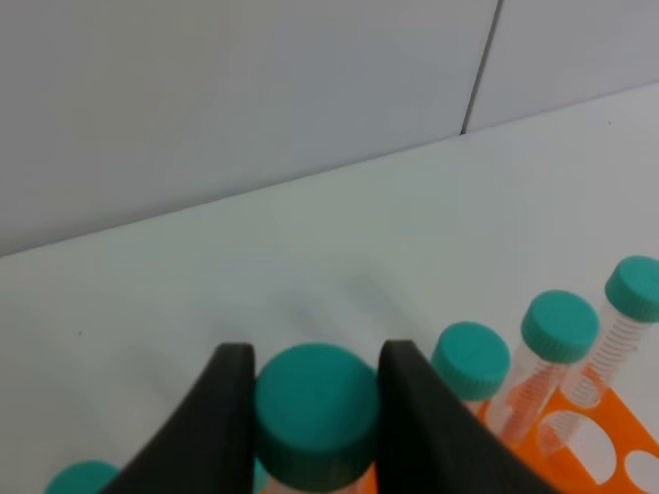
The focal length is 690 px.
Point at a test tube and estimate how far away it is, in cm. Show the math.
Pixel: (316, 416)
Endpoints: (256, 418), (377, 418)
Size in the image = 377 - 256 = 121 px
Real size ≈ 1.8 cm
Distance from the camera = focal length * real size / size in the image = 690 * 1.8 / 121 = 10.3 cm
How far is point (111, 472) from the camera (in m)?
0.166
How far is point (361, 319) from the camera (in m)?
0.361
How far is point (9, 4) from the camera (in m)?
0.287
